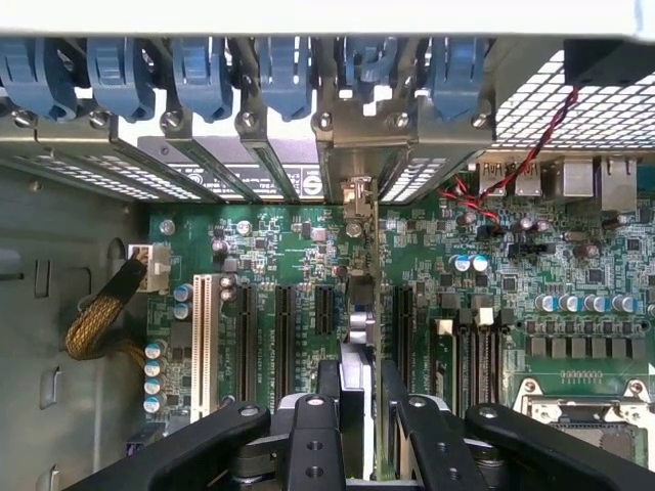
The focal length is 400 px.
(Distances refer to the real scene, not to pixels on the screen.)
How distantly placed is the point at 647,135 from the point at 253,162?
0.508 feet

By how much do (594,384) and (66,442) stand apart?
252 millimetres

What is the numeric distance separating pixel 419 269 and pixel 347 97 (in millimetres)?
127

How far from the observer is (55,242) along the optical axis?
0.156 meters

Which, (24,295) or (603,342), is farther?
(603,342)

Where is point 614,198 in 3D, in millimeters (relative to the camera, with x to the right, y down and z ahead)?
(134, -24, 185)

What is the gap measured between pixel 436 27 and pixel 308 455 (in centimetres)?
8.2

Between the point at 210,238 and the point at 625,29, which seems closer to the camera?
the point at 625,29

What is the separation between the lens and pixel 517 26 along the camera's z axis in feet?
0.212

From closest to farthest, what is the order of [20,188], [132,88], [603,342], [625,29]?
1. [625,29]
2. [132,88]
3. [20,188]
4. [603,342]

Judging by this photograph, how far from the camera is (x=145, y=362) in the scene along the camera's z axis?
0.209 meters

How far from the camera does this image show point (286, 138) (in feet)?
0.371

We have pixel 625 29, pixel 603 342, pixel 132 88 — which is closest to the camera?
pixel 625 29

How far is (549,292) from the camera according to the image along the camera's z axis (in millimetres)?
212

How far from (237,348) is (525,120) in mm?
168

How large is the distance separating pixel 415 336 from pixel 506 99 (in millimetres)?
131

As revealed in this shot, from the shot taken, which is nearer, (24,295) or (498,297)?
(24,295)

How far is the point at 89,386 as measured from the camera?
17.8 cm

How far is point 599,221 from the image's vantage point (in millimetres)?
213

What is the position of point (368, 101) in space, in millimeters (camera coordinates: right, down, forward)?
(11, -39, 106)

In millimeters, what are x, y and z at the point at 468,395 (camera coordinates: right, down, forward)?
(74, 76, 209)

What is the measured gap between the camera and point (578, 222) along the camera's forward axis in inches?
8.40

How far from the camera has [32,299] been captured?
145 millimetres
